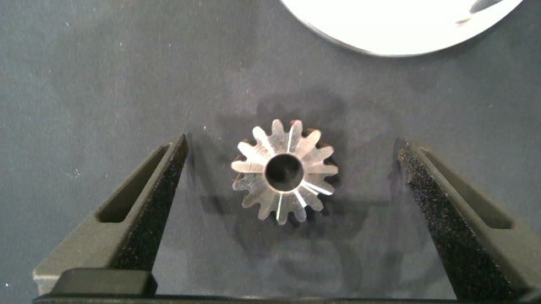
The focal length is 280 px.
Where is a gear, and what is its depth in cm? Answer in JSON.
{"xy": [284, 170], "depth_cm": 12.2}
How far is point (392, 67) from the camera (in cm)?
12.9
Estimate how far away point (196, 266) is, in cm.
13.9
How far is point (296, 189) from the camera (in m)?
0.113
